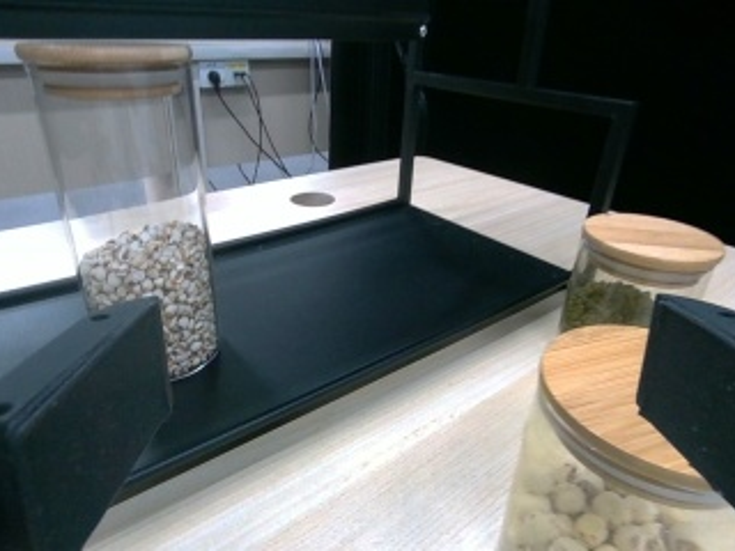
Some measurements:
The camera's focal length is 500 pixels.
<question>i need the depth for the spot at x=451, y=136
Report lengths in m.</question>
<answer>1.155 m</answer>
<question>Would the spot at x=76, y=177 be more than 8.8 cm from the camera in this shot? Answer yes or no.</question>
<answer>Yes</answer>
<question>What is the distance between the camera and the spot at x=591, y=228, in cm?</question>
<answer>27.6 cm</answer>
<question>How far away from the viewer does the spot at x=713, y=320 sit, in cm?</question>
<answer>8.1 cm</answer>
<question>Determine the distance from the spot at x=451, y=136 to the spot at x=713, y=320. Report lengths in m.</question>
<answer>1.132 m</answer>
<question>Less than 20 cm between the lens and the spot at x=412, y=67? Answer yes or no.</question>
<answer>No</answer>
